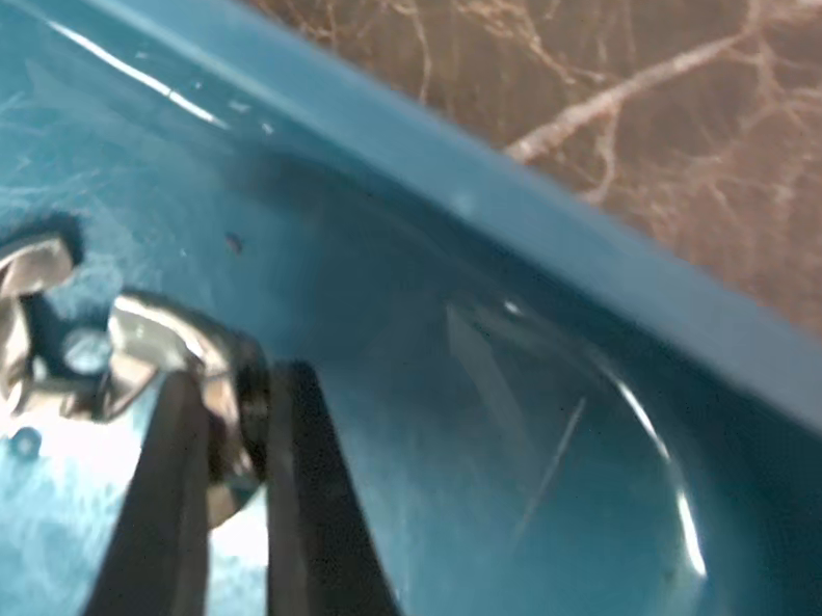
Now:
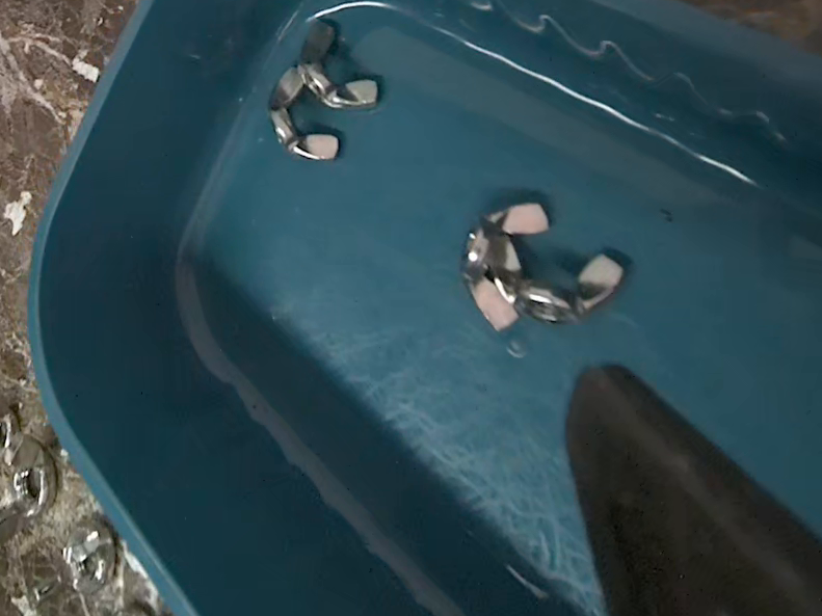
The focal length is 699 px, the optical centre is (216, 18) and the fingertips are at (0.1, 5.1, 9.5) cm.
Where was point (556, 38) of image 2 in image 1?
out of view
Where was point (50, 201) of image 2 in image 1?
out of view
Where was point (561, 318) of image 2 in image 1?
[87, 416]
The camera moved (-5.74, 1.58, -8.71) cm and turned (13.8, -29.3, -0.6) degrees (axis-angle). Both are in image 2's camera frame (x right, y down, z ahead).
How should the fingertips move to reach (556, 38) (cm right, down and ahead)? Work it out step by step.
Same point in image 1: out of view, so can't triangulate
Depth by eye ≈ 18.6 cm
Right of the camera = (x − centre x) × depth / focal length = (556 − 216) × 18.6 / 699 = 9.0 cm
Down from the camera = (y − centre y) × depth / focal length = (38 − 18) × 18.6 / 699 = 0.5 cm
From the fingertips = (right, down, depth) − fingertips = (9.0, 0.5, 18.6) − (0.1, 5.1, 9.5) = (8.9, -4.6, 9.1) cm
Would the fingertips close on that exact spot? no
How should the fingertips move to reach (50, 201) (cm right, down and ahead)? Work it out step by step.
Same point in image 1: out of view, so can't triangulate
Depth by eye ≈ 21.7 cm
Right of the camera ≈ -5.1 cm
Down from the camera ≈ 5.3 cm
From the fingertips = (right, down, depth) − fingertips = (-5.1, 5.3, 21.7) − (0.1, 5.1, 9.5) = (-5.2, 0.2, 12.2) cm
Would the fingertips close on that exact spot? no
